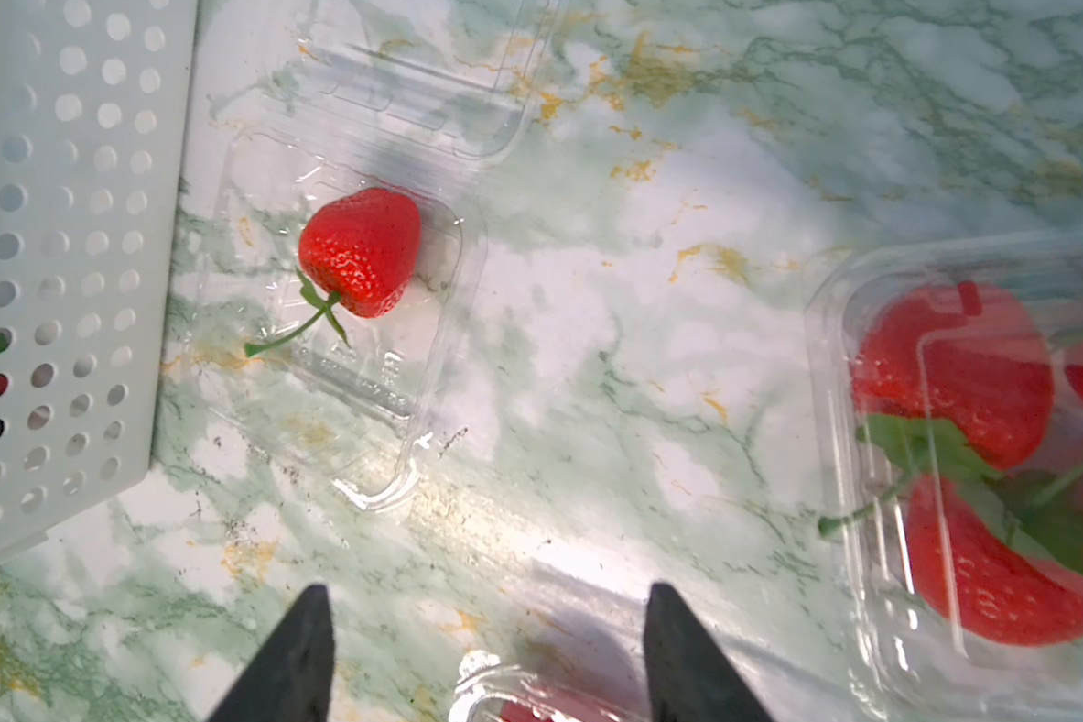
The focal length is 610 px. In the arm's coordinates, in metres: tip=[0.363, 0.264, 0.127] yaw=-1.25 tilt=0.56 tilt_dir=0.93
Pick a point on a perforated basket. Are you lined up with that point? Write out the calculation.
Perforated basket: pixel (72, 114)
Going straight down, the gripper lands at: (591, 432)
Error right in the picture ≈ -0.172 m
Error up in the picture ≈ 0.098 m
Picture right, in the arm's axes = (cos(yaw), sin(yaw)) = (cos(-1.25), sin(-1.25)) = (0.315, -0.949)
Picture up, in the arm's axes = (-sin(yaw), cos(yaw)) = (0.949, 0.315)
Move = error right × picture right + error up × picture up = -0.172 × (0.315, -0.949) + 0.098 × (0.949, 0.315) = (0.039, 0.194) m
New position = tip + move = (0.363, 0.264) + (0.039, 0.194) = (0.402, 0.458) m
Distance to move = √(0.039² + 0.194²) = 0.198 m
Lined up (within 0.02 m)? 0.198 ≥ 0.02, so no
